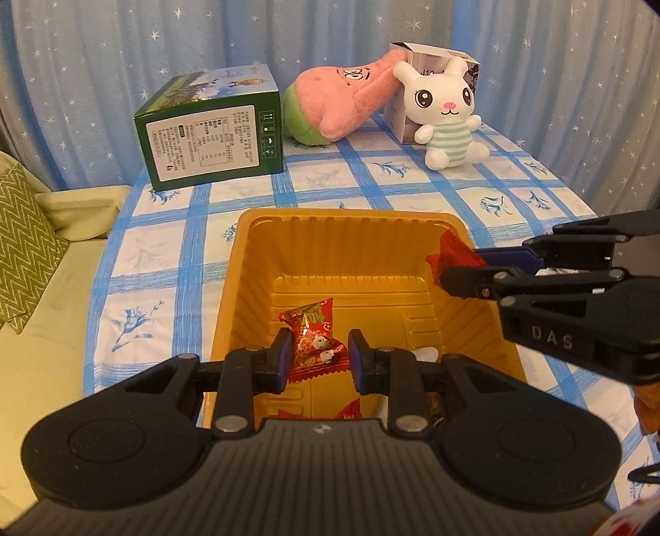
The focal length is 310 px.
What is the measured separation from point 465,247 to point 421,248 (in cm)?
11.8

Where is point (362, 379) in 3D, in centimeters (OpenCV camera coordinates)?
(1.4, 4.0, 9.9)

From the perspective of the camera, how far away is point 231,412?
0.06 meters

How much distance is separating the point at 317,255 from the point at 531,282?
0.21 metres

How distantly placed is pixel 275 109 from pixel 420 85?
0.23 metres

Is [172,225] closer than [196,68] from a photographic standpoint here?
Yes

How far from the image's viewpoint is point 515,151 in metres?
0.56

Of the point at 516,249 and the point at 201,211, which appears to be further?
the point at 201,211

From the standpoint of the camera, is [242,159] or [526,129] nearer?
[242,159]

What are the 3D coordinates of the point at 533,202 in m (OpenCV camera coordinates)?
(0.360, -0.100, 0.425)

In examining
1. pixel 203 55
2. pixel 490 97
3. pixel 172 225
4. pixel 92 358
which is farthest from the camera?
pixel 490 97

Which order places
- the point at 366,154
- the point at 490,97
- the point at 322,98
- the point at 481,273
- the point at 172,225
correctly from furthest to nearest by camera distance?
the point at 490,97 → the point at 366,154 → the point at 322,98 → the point at 172,225 → the point at 481,273

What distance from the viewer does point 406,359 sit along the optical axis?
0.09 meters

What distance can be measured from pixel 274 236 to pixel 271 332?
0.09 meters

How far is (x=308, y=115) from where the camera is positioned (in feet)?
1.48

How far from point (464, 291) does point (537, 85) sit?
0.82 metres

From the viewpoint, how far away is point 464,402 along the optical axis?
66 mm

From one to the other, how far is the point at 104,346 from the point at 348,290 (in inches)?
9.89

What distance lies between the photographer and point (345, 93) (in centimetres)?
44.4

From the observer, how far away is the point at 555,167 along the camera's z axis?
0.77 m

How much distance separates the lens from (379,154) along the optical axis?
1.614 feet

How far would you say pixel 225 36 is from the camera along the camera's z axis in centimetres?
56.9

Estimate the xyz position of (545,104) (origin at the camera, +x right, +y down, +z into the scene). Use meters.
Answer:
(0.631, -0.442, 0.611)
